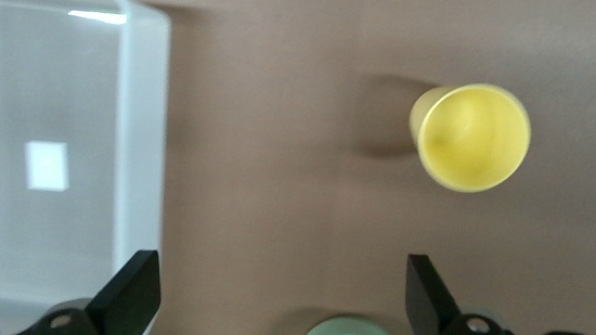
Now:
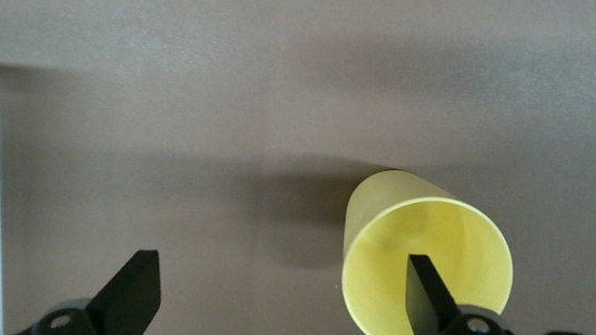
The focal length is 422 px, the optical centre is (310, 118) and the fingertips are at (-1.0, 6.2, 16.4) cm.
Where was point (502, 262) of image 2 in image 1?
[520, 130]
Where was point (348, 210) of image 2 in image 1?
[410, 122]
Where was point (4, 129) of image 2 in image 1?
[170, 52]
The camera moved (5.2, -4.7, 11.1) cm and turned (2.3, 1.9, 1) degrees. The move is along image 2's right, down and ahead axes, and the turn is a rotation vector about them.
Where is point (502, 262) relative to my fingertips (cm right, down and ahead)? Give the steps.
Same point in image 1: (520, 130)
Lens distortion: small
With the camera's turn undone = (520, 130) rotated by (-2.3, -1.9, -1) degrees = (503, 143)
Shift in y = 143 − 262 = -119 px
Pixels from centre = 143 − 118 = 25 px
Depth = (focal length × move down − pixels from centre × move ahead) / shift = (422 × (-4.7) − 25 × 11.1) / (-119) = (-1983.4 − 277.5) / (-119) = -2260.9 / (-119) = 19.0 cm
Right of the camera ≈ 8.8 cm
Down from the camera ≈ 6.6 cm
From the fingertips = (right, down, depth) − fingertips = (8.8, 6.6, 19.0) − (-1.0, 6.2, 16.4) = (9.8, 0.4, 2.6) cm
Would the fingertips close on that exact spot? no
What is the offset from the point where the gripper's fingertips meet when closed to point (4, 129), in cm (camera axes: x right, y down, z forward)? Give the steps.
Same point in image 1: (170, 52)
Lens distortion: small
With the camera's turn undone = (170, 52) rotated by (-2.3, -1.9, -1) degrees = (154, 71)
Shift in x = 154 − 4 = 150 px
Pixels from centre = 154 − 310 = -156 px
Depth = (focal length × move right − pixels from centre × move ahead) / shift = (422 × 5.2 − (-156) × 11.1) / 150 = (2194.4 − (-1731.6)) / 150 = 3926 / 150 = 26.2 cm
Right of the camera ≈ -19.2 cm
Down from the camera ≈ 0.7 cm
From the fingertips = (right, down, depth) − fingertips = (-19.2, 0.7, 26.2) − (-1.0, 6.2, 16.4) = (-18.2, -5.5, 9.8) cm
Would the fingertips close on that exact spot? no
